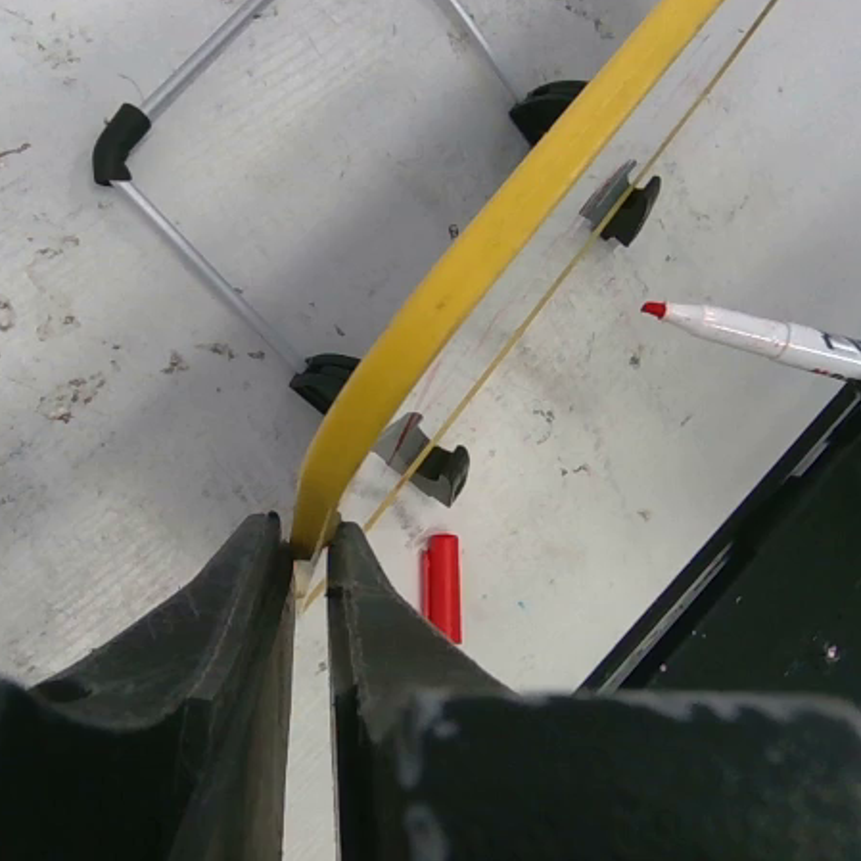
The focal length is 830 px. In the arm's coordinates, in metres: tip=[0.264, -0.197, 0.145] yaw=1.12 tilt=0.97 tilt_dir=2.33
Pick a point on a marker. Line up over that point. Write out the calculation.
Marker: at (850, 359)
Where the gripper would land: (132, 491)
Offset right in the picture ~ 0.131 m
Offset up in the picture ~ 0.038 m
Picture right, in the arm's axes = (cos(yaw), sin(yaw)) = (cos(1.12), sin(1.12)) = (0.436, 0.900)
Picture up, in the arm's axes = (-sin(yaw), cos(yaw)) = (-0.900, 0.436)
Move = offset right * picture right + offset up * picture up = 0.131 * (0.436, 0.900) + 0.038 * (-0.900, 0.436) = (0.023, 0.134) m
Goal = tip + move = (0.264, -0.197) + (0.023, 0.134) = (0.287, -0.063) m
Length of the move = sqrt(0.023**2 + 0.134**2) = 0.136 m
Lined up to begin with (within 0.02 m)? 0.136 >= 0.02, so no
